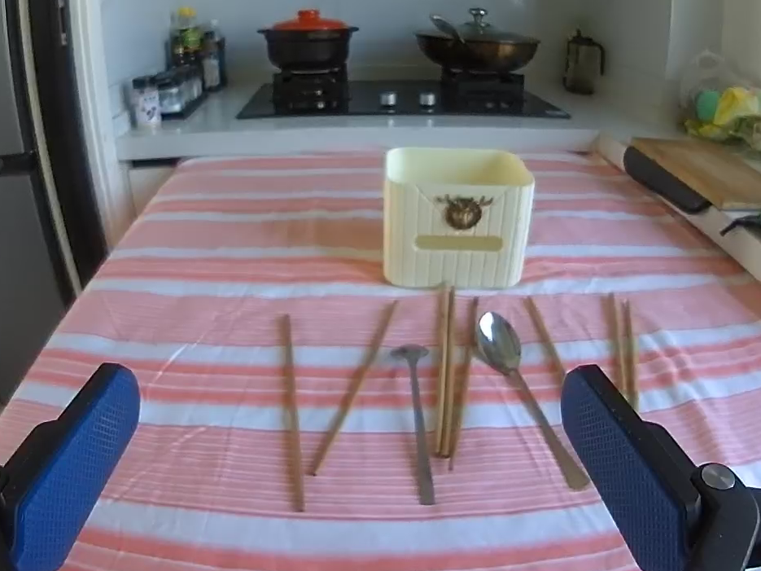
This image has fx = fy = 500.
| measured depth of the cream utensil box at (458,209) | 0.512 m |
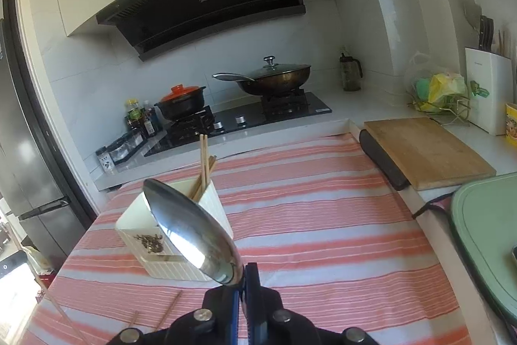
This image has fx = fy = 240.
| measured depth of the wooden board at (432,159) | 0.330 m |
